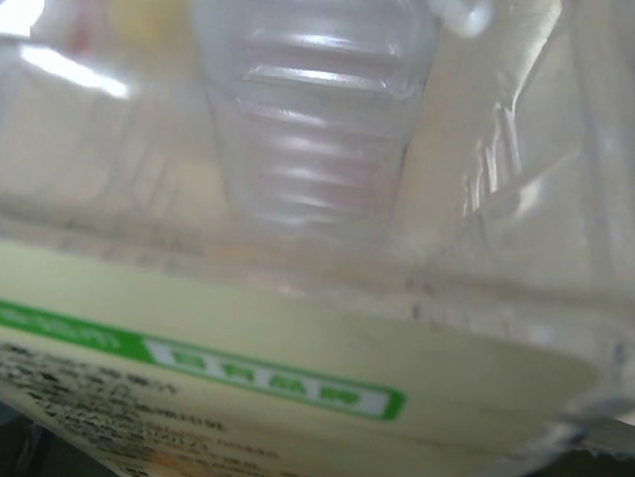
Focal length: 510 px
From this vantage point, how far off is pixel (623, 446)? 6.0 centimeters.
Which of these is closer to the viewer: pixel (612, 463) or pixel (26, 433)? Pixel (612, 463).
How much distance separates the camera from pixel (596, 463)? 5.1 centimeters.
Please give distance of pixel (26, 433) from pixel (623, 446). 8.0 centimeters.
